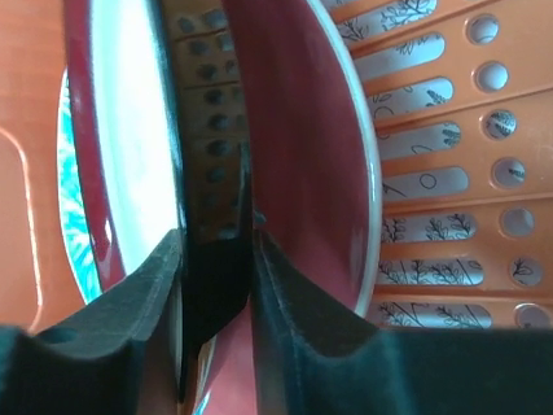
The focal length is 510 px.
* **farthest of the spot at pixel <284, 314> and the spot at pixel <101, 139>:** spot at pixel <101, 139>
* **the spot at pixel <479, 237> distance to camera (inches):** 7
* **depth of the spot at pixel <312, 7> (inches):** 6
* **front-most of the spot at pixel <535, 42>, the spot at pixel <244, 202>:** spot at pixel <244, 202>
